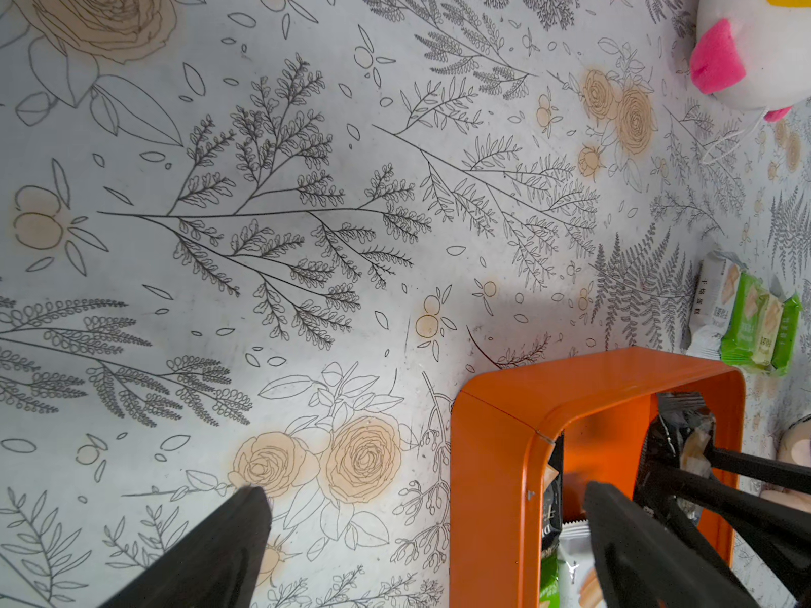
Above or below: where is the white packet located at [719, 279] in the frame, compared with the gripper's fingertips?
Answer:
In the frame, the white packet located at [719, 279] is above the gripper's fingertips.
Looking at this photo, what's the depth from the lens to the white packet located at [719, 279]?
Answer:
27.7 cm.
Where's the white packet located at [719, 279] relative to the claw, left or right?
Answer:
Easy: right.
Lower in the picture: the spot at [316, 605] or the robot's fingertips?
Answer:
In the picture, the spot at [316, 605] appears lower than the robot's fingertips.
